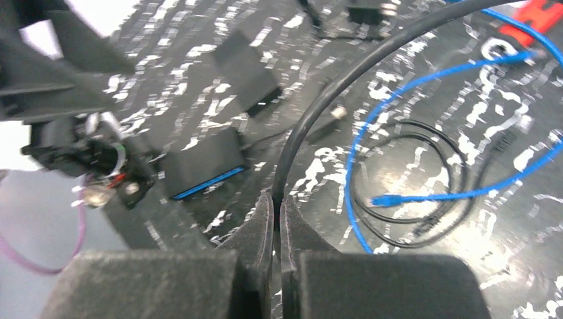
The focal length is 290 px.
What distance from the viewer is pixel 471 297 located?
31mm

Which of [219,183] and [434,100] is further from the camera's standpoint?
[219,183]

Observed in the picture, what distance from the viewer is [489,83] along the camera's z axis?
349 mm

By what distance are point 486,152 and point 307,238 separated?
1.118 ft

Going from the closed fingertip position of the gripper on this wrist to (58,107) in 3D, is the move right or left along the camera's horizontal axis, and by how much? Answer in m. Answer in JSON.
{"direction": "left", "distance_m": 0.183}

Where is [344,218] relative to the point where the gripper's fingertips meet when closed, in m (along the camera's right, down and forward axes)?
(0.083, 0.054, 0.223)

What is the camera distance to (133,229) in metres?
0.487

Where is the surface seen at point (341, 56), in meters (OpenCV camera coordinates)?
(0.089, -0.158, 0.427)

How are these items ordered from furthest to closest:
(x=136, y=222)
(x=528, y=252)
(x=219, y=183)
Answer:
(x=136, y=222), (x=219, y=183), (x=528, y=252)

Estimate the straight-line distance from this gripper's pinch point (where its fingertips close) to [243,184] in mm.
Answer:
291

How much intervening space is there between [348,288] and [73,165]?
50.7 centimetres

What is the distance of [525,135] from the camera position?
1.063 feet

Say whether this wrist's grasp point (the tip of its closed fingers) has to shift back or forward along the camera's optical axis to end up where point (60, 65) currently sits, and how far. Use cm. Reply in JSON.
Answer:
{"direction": "forward", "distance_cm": 7.2}

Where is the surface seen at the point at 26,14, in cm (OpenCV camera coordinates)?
(-22.7, -13.1, 25.5)

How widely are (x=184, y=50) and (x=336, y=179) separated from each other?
0.381 m

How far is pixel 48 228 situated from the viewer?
1.847 ft

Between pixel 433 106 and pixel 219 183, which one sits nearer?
pixel 433 106

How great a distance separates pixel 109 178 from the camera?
19.96 inches

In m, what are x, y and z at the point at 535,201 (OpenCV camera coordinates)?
(0.274, 0.042, 0.307)

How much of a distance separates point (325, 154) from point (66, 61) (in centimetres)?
32.2

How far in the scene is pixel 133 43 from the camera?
1.976ft

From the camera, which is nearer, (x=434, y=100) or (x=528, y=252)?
(x=528, y=252)

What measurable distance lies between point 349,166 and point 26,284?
646 millimetres

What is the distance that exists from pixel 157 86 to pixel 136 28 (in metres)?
0.171

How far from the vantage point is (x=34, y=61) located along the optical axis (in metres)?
0.212

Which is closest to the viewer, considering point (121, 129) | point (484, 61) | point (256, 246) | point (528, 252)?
point (256, 246)

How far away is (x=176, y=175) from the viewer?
1.472ft
